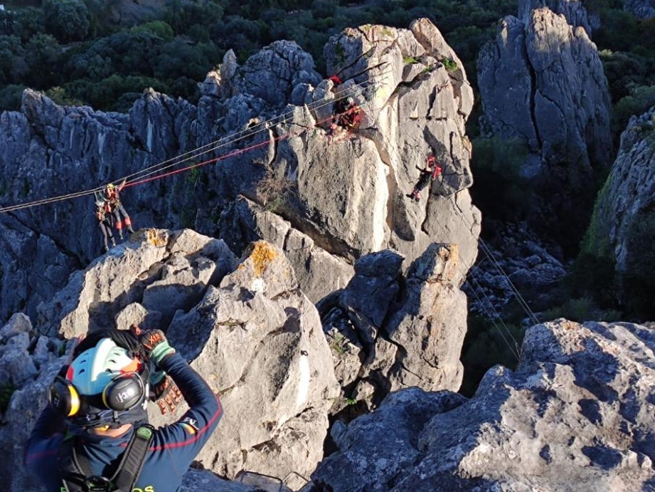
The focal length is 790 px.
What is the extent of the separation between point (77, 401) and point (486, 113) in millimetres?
40633

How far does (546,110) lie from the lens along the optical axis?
139 ft

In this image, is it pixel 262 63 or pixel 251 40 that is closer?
pixel 262 63

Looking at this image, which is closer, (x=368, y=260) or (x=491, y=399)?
(x=491, y=399)

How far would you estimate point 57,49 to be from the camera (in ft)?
217

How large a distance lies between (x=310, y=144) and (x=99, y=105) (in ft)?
109

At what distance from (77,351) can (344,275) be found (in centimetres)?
1650

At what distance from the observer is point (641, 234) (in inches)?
1191

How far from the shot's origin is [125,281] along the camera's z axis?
42.6 ft

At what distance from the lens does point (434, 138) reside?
26853mm

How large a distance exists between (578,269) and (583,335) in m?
25.6

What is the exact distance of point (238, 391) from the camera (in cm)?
1142

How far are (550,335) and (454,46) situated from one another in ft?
175

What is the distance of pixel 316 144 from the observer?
22903mm

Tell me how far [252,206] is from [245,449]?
472 inches

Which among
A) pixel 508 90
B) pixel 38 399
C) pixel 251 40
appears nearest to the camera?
pixel 38 399

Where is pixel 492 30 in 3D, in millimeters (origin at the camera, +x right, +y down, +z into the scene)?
(12493, -16374, 60777)

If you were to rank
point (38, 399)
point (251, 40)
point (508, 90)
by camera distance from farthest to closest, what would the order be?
point (251, 40), point (508, 90), point (38, 399)

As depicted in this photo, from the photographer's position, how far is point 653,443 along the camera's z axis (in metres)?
7.06

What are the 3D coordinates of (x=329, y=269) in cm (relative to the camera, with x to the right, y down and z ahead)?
(5, 65, 2191)

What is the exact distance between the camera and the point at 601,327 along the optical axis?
30.1 ft

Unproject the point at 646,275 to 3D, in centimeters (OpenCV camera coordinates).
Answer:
(1183, 108, 3003)

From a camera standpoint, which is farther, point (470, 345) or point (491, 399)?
point (470, 345)
